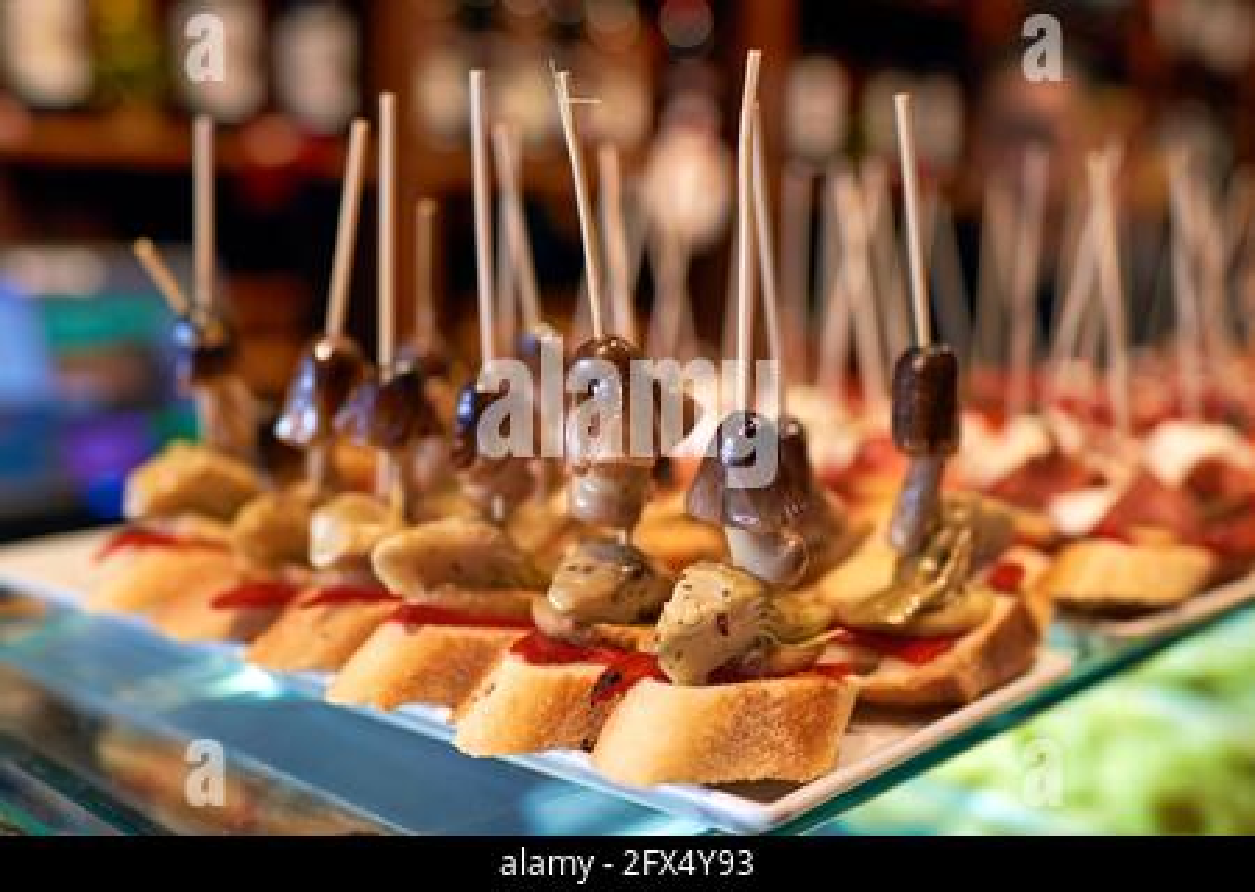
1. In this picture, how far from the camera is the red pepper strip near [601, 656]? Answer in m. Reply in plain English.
The red pepper strip near [601, 656] appears at a camera distance of 0.425 meters.
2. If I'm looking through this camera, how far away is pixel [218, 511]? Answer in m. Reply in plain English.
Measured from the camera, pixel [218, 511] is 0.537 meters away.
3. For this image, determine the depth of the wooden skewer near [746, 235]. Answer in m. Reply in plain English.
The range from the camera to the wooden skewer near [746, 235] is 0.413 meters.
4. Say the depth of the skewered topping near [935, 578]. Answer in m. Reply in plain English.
By my estimate, the skewered topping near [935, 578] is 0.463 meters from the camera.
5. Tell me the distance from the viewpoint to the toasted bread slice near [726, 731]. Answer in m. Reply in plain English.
The toasted bread slice near [726, 731] sits 0.404 meters from the camera.
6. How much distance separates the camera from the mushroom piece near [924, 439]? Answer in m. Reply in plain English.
The distance between the lens and the mushroom piece near [924, 439] is 0.454 meters.
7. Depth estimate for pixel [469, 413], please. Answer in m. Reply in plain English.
Pixel [469, 413] has a depth from the camera of 0.457 meters.
